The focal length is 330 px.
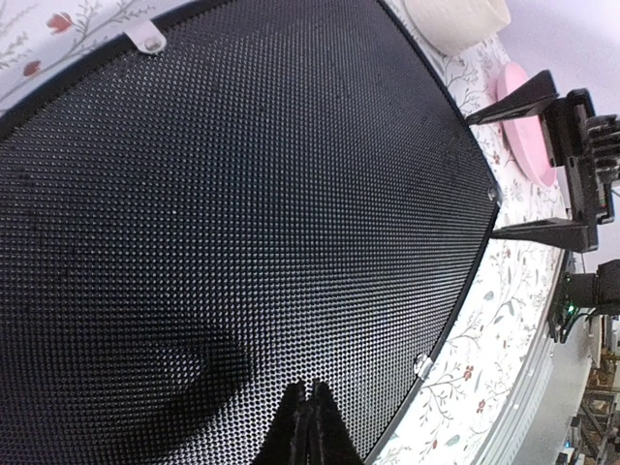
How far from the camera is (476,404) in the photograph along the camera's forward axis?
0.941 feet

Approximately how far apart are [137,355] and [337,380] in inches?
2.98

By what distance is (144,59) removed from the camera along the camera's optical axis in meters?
0.09

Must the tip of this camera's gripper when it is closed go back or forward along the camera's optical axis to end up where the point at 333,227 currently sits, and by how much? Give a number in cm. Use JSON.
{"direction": "forward", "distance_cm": 3.5}

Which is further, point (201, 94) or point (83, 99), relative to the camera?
point (201, 94)

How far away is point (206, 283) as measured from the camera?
0.10 metres

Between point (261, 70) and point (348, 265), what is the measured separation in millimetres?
85

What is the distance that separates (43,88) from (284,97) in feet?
0.29

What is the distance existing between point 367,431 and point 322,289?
7.1 centimetres

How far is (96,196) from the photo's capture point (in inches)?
3.31

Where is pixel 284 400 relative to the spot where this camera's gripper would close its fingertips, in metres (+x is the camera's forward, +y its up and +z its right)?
(-0.015, 0.006, -0.006)

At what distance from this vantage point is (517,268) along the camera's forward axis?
358 millimetres

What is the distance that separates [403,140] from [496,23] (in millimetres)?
233

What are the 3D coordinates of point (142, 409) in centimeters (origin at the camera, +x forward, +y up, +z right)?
(8.2, -5.6, -5.0)

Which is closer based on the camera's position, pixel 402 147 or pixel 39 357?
pixel 39 357

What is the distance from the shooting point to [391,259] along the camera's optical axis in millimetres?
143

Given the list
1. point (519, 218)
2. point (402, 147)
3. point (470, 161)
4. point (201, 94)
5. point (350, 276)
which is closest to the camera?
point (201, 94)

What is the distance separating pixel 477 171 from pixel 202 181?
0.572 ft

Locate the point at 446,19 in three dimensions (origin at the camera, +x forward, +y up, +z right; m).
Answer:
(0.267, 0.209, 0.140)

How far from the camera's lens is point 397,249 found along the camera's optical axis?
14.6cm

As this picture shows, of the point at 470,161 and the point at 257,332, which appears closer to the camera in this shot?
the point at 257,332

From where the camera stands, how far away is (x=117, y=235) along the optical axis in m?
0.09

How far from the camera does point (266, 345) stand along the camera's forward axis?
0.11m

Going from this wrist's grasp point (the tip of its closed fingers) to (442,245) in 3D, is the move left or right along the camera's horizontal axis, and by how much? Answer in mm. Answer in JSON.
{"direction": "right", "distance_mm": 71}

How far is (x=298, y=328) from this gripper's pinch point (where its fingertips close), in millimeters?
26

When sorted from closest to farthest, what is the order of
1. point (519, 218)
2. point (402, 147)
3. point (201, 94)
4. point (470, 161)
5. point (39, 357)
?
point (39, 357) → point (201, 94) → point (402, 147) → point (470, 161) → point (519, 218)

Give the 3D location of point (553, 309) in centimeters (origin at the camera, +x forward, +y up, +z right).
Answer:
(42.0, -13.2, 39.9)
